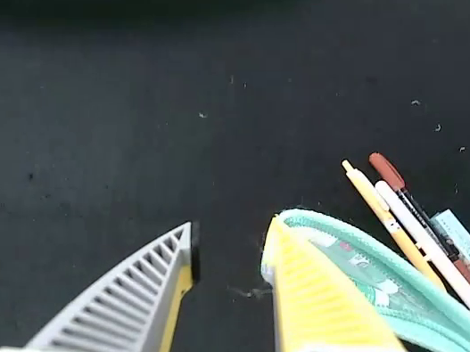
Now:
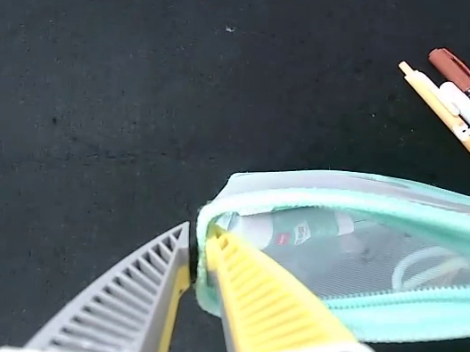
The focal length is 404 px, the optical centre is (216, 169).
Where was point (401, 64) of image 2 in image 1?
[344, 162]
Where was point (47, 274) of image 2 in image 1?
[0, 325]
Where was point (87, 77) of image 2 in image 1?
[69, 141]
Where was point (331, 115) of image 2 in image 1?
[283, 199]
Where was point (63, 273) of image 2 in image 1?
[17, 326]
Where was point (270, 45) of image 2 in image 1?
[236, 133]
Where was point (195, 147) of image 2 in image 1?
[161, 215]
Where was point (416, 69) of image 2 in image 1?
[355, 168]
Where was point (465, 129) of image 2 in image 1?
[393, 223]
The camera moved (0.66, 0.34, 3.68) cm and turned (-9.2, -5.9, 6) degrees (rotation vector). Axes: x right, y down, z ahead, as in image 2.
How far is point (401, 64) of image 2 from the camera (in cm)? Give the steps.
Same point in image 1: (344, 162)
Lens distortion: small
Without the rotation = (344, 162) rotated by (9.2, 5.9, -6) degrees = (389, 78)
Shift in y = 78 - 64 = 14 px
Pixels from centre = 78 - 169 = -91 px
Depth = (focal length * move down - pixels from centre * move ahead) / shift = (404 * 0.34 - (-91) * 3.68) / 14 = (137.36 - (-334.88)) / 14 = 472.24 / 14 = 33.7 cm
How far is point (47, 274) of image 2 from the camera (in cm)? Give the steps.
Same point in image 1: (0, 325)
Lens distortion: small
Without the rotation = (0, 325) rotated by (9.2, 5.9, -6) degrees = (72, 266)
Shift in x = 72 - 47 = 25 px
Pixels from centre = 72 - 216 = -144 px
Depth = (focal length * move right - pixels from centre * move ahead) / shift = (404 * 0.66 - (-144) * 3.68) / 25 = (266.64 - (-529.92)) / 25 = 796.56 / 25 = 31.9 cm
